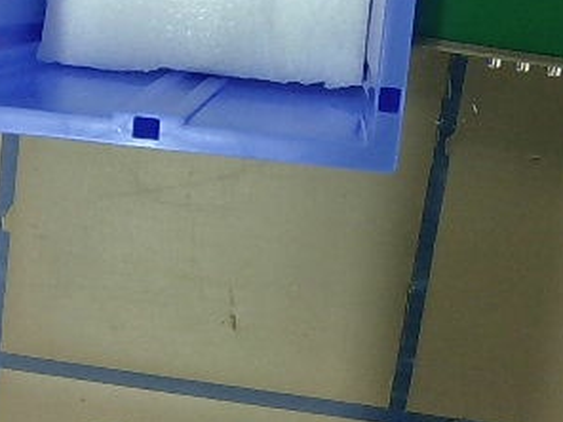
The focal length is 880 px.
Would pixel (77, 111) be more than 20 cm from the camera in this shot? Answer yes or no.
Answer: yes
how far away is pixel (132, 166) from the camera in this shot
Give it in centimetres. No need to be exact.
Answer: It's roughly 50 cm from the lens.
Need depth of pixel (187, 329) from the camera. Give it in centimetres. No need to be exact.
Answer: It's 52 cm away.
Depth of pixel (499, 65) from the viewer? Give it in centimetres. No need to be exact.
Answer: Depth: 47 cm.
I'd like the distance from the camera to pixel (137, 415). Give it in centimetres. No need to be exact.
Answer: 54 cm or so.
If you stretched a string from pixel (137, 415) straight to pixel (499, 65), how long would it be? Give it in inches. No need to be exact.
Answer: I'd say 11 in.
